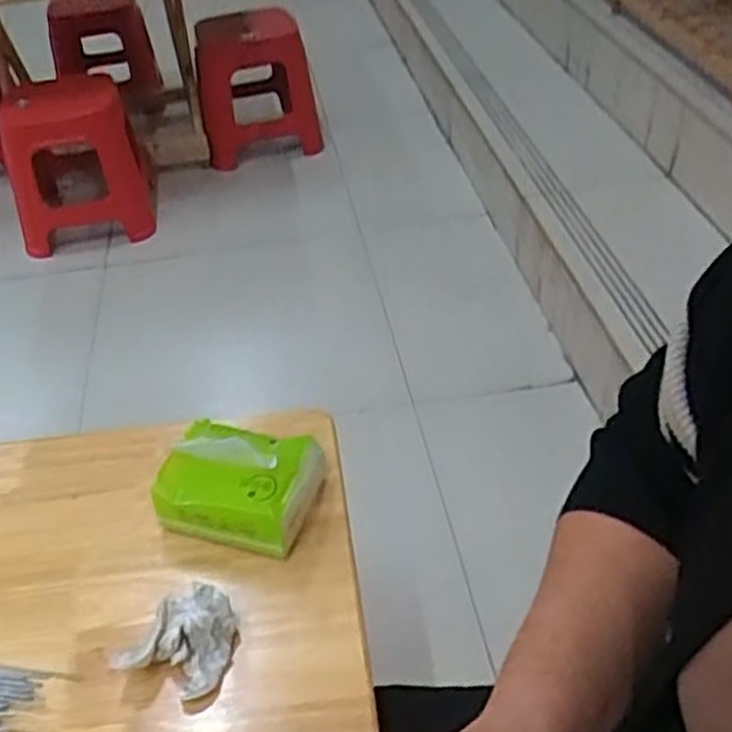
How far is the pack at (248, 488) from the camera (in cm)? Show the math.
Endpoints: (161, 465), (313, 505)
True size ≈ 11.2 cm
Size in the image = √((313 − 161)² + (505 − 465)²) = 157 px
Focal length ≈ 820 px
Depth = focal length × true size ÷ size in the image = 820 × 11.2 ÷ 157 = 58.5 cm
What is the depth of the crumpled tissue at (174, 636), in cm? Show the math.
Endpoints: (208, 582), (133, 669)
True size ≈ 7.2 cm
Size in the image = √((208 − 133)² + (669 − 582)²) = 115 px
Depth = focal length × true size ÷ size in the image = 820 × 7.2 ÷ 115 = 51.3 cm
